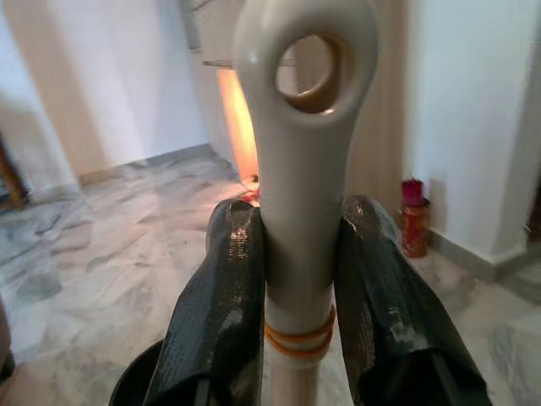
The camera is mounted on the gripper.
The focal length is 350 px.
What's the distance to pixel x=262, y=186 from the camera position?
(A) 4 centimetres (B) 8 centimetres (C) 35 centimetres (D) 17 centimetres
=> (B)
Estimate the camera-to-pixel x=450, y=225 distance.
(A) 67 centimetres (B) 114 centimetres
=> (B)
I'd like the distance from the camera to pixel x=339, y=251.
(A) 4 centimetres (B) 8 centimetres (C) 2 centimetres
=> (B)
